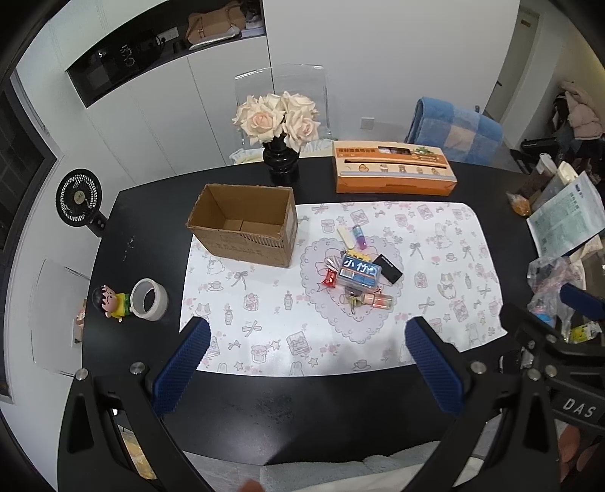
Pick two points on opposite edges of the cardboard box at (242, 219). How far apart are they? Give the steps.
Actual size ≈ 15.9 cm
Endpoints: (237, 259), (247, 185)
Apparent size = √((247 - 237)² + (259 - 185)²) = 75 px
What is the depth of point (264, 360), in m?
0.420
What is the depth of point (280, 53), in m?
0.854
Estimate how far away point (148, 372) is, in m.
0.066
